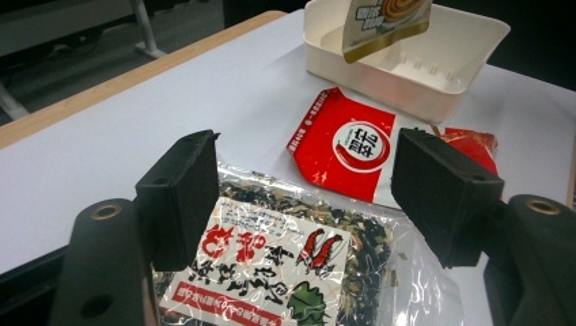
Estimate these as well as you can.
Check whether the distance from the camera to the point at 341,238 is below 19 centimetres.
no
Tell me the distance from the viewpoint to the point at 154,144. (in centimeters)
about 33.1 centimetres
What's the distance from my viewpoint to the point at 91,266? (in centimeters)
about 5.5 centimetres
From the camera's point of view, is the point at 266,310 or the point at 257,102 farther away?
the point at 257,102
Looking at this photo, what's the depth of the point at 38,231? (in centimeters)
about 25.2 centimetres
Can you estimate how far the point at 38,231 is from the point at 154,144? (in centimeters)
about 12.9 centimetres
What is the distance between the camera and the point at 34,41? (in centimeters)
about 141.0 centimetres
